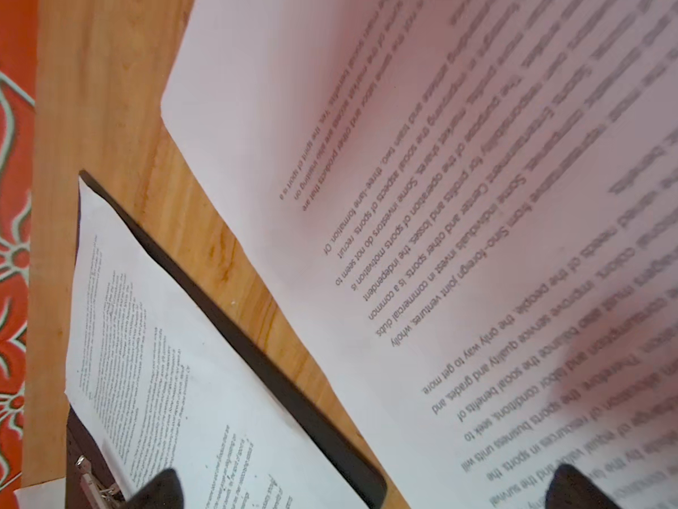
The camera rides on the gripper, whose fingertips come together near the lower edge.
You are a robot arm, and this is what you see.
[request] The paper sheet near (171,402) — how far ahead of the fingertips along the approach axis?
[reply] 12.6 cm in the pointing direction.
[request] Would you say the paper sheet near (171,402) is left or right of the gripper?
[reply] For the paper sheet near (171,402), it's left.
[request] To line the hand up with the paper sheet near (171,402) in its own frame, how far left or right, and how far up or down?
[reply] Shift 12.7 cm left and 9.9 cm down.
